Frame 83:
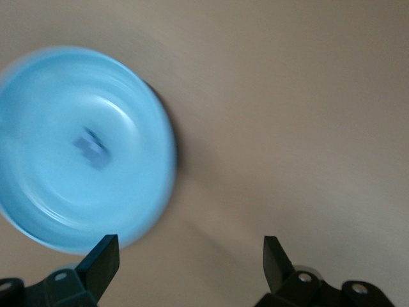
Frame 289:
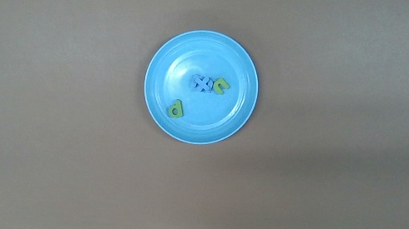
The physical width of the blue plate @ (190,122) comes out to 8 inches.
